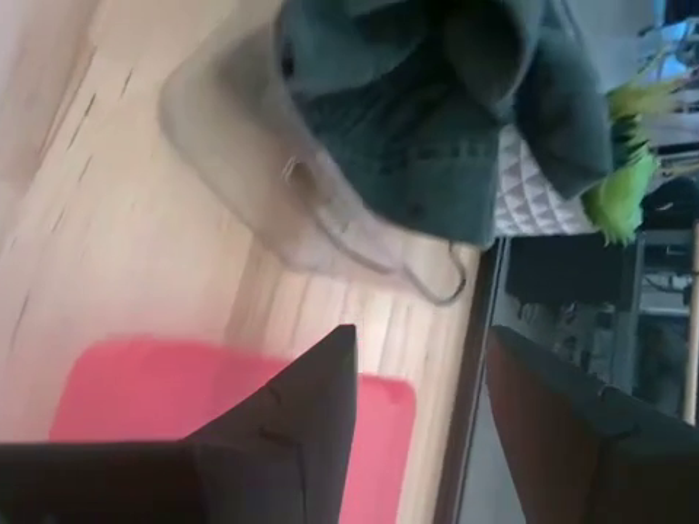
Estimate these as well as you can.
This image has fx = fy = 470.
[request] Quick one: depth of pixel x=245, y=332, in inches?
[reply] 11.2
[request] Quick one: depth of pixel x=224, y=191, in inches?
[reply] 10.7
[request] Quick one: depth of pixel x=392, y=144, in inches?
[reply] 10.9
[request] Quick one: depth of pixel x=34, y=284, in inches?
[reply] 8.2
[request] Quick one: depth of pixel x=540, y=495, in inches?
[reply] 3.0
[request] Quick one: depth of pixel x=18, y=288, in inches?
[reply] 8.0
